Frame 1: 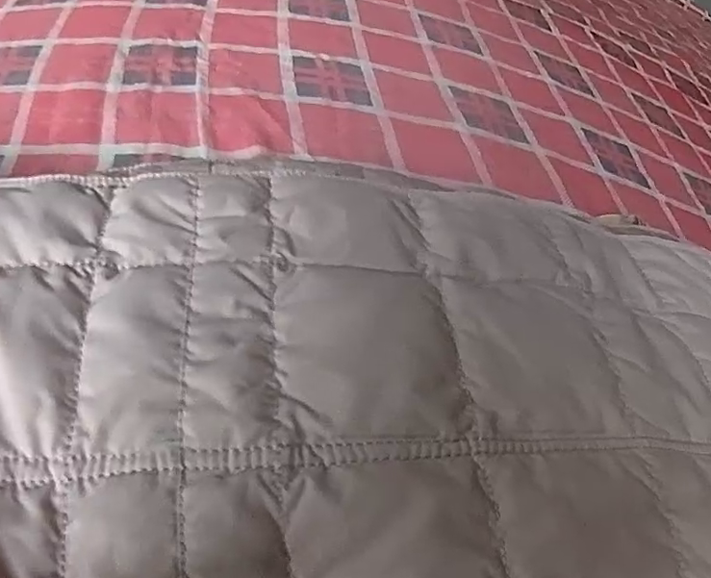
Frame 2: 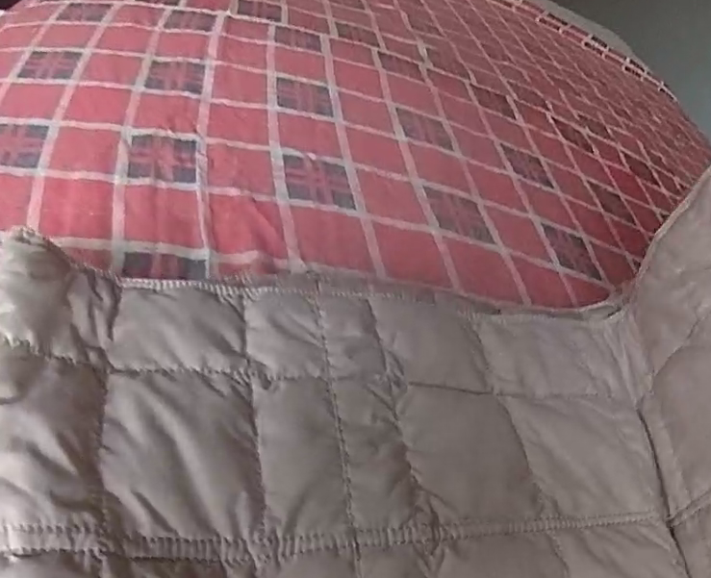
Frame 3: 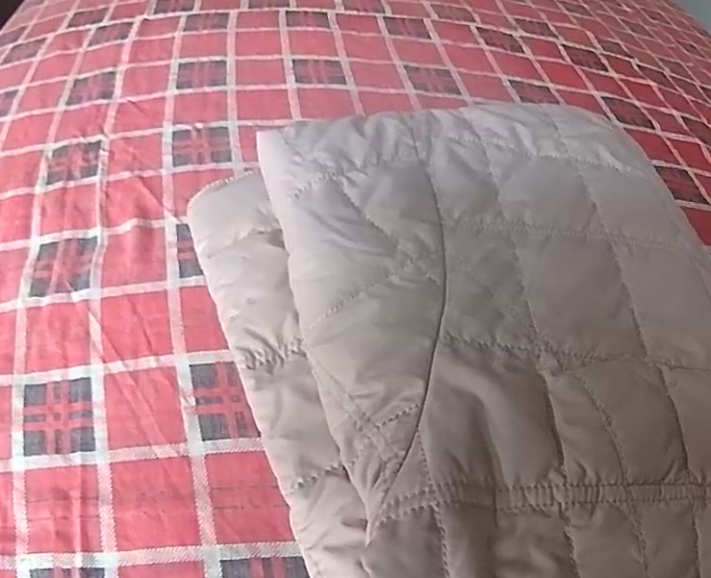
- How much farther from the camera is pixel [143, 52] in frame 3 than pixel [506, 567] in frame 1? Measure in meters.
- 0.364 meters
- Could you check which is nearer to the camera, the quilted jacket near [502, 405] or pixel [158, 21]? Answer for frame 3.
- the quilted jacket near [502, 405]
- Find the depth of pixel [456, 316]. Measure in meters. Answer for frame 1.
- about 0.185 meters
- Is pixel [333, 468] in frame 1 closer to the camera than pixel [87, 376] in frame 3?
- yes
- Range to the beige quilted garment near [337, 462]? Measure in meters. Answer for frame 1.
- about 0.144 meters
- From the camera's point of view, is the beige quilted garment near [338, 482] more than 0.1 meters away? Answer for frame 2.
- yes
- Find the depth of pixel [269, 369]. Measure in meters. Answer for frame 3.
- about 0.244 meters
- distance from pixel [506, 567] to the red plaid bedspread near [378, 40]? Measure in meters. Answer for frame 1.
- about 0.339 meters
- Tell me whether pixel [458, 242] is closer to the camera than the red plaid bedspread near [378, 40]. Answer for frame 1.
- yes
